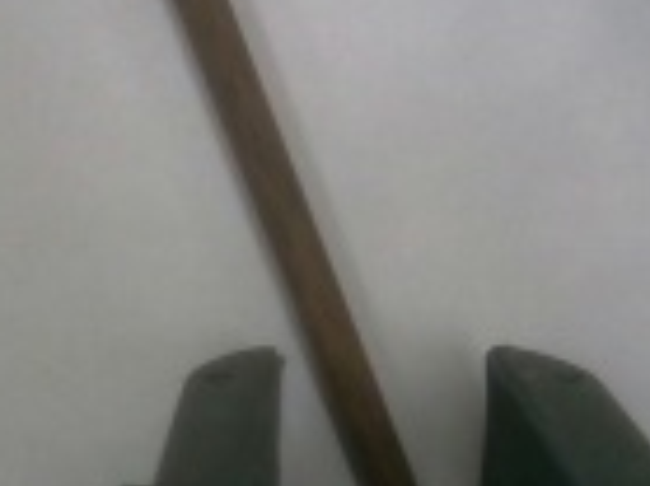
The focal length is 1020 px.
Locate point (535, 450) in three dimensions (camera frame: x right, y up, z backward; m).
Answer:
(0.017, -0.017, -0.080)

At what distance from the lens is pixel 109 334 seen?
0.374 ft

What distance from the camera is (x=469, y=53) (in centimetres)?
11.7

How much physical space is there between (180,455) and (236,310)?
0.038 meters

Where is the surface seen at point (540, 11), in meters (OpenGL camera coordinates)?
(0.024, 0.025, -0.118)

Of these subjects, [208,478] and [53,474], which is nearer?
[208,478]

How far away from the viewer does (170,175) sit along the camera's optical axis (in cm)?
11.6

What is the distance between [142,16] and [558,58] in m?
0.047

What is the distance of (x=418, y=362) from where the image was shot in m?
0.114

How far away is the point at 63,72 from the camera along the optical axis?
0.383ft

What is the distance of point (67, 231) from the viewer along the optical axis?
0.115 m

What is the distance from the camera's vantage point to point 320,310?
114 millimetres

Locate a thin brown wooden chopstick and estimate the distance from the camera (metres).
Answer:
[310,292], 0.114 metres

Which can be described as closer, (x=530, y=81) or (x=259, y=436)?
(x=259, y=436)

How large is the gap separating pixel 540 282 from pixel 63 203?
0.178 feet

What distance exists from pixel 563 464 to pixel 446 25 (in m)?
0.059

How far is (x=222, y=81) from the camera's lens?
0.382ft
